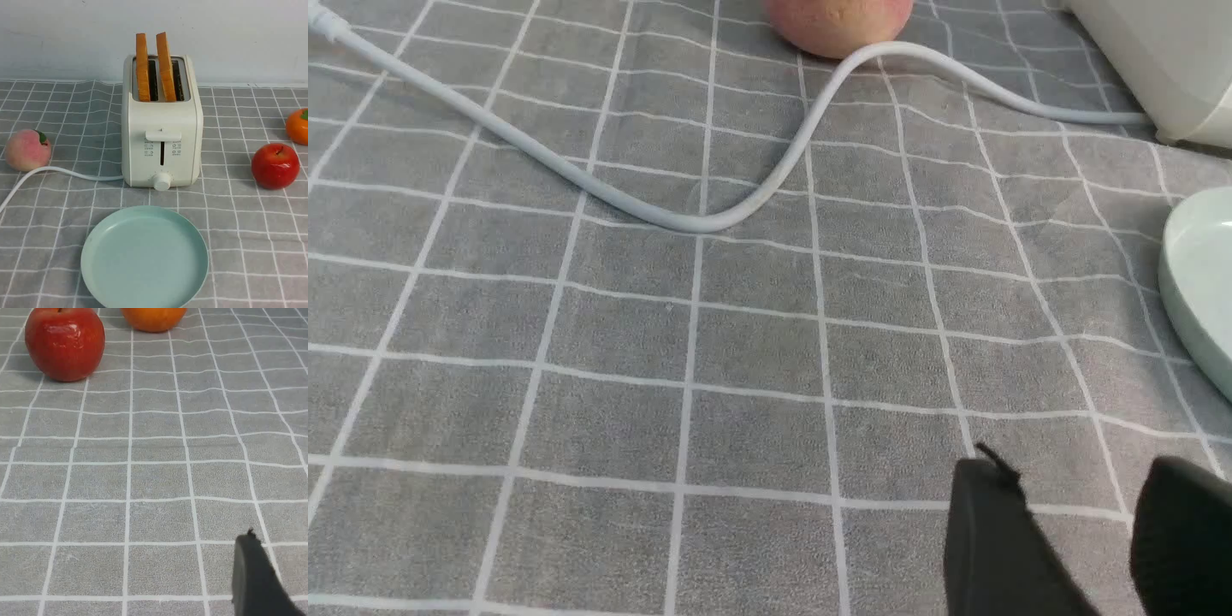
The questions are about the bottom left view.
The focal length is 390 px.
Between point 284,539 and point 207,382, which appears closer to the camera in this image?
point 284,539

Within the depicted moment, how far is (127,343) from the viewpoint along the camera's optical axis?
506 mm

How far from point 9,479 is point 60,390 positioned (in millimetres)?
141

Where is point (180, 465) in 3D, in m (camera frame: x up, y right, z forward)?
(-0.002, 0.023, 0.333)

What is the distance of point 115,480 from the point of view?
31.9 centimetres

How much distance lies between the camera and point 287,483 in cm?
31.8

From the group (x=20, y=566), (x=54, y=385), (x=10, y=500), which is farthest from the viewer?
(x=54, y=385)

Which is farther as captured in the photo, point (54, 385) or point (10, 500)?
point (54, 385)

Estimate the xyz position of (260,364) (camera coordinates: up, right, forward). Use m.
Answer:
(0.116, 0.126, 0.469)

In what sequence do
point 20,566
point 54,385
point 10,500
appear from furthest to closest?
point 54,385 → point 10,500 → point 20,566

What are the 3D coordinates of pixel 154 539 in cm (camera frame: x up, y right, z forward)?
(-5.5, 0.0, 27.5)

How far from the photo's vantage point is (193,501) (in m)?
0.301

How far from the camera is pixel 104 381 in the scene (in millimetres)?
436

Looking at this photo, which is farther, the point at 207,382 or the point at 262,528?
the point at 207,382

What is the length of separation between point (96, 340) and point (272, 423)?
197 millimetres

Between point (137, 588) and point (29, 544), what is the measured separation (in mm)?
83

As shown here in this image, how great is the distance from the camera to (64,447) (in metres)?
0.349

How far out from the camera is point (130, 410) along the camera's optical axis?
39.5 centimetres

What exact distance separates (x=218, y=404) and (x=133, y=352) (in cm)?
14.8

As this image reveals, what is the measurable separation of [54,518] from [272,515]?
0.163 meters

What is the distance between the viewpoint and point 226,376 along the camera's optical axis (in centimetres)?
44.6

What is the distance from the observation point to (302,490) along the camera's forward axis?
1.024ft

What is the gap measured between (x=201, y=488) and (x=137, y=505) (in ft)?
0.179
